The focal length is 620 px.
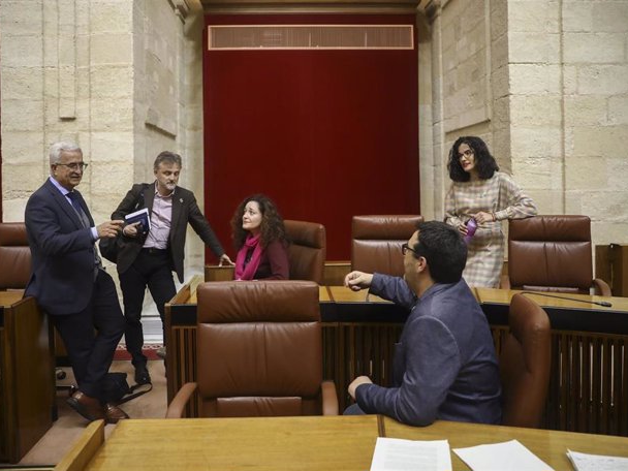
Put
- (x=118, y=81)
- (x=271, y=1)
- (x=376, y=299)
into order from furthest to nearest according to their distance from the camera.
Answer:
1. (x=271, y=1)
2. (x=118, y=81)
3. (x=376, y=299)

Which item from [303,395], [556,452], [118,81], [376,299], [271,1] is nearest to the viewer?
[556,452]

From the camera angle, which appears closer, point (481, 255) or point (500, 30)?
point (481, 255)

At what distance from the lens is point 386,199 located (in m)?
7.04

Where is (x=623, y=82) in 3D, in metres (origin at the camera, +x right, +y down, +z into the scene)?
(2.41, -1.19, 4.89)

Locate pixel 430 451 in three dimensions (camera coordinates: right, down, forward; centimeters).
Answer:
(26, 49, 141)

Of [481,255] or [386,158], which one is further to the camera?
[386,158]

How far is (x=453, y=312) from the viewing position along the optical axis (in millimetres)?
1744

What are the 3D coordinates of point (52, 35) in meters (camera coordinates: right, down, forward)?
(-2.00, -1.53, 4.72)

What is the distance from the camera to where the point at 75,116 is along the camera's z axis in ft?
15.5

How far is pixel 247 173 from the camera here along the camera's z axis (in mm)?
6941

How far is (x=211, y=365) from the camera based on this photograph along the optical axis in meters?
2.17

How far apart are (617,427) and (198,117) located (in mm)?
5594

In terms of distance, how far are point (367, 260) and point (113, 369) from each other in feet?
6.05

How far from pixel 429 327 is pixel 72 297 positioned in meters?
2.02

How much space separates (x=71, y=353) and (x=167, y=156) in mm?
1282

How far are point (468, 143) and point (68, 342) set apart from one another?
2.43m

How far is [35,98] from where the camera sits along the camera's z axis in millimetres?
4747

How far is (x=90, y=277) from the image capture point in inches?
121

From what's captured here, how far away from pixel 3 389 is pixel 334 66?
5134 millimetres

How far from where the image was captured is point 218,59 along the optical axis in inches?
267

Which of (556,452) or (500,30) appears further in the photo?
(500,30)

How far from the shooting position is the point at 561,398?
2607mm
